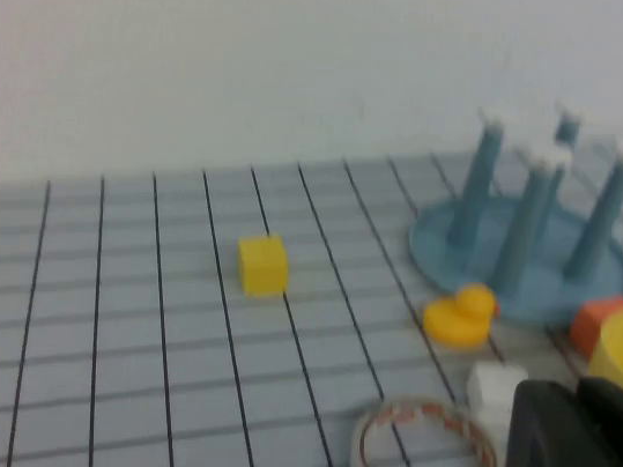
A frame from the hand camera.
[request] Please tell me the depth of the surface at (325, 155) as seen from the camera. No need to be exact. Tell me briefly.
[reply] It's roughly 69 centimeters from the lens.
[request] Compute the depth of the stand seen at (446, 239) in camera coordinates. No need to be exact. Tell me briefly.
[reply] The stand seen at (446, 239) sits about 64 centimeters away.
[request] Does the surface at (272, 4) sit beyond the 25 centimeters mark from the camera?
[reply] Yes.
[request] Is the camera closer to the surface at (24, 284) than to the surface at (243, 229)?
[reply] Yes.
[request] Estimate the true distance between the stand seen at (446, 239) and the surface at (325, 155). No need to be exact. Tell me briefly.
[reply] Just about 15 centimeters.
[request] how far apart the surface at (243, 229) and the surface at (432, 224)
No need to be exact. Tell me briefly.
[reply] That's roughly 18 centimeters.
